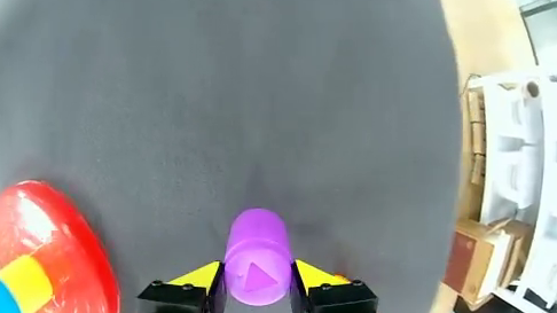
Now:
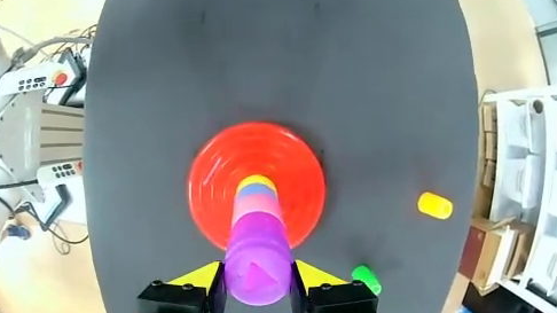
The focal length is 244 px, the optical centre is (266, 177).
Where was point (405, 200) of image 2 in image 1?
hidden
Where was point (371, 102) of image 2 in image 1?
[162, 123]
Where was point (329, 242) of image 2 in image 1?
out of view
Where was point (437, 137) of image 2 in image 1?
[338, 168]
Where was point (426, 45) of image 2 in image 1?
out of view
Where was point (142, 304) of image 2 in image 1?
on the gripper
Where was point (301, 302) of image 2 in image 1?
on the gripper
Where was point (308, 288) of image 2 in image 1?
on the gripper
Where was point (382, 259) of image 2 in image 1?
out of view
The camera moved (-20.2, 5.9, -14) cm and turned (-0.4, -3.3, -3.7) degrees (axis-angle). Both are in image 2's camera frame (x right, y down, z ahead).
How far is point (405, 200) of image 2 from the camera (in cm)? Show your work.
Same point in image 1: hidden, so can't triangulate
Depth ≈ 31.6 cm
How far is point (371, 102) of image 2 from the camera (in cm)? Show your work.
Same point in image 1: (162, 123)
Lens distortion: too large to triangulate
Depth ≈ 29.5 cm
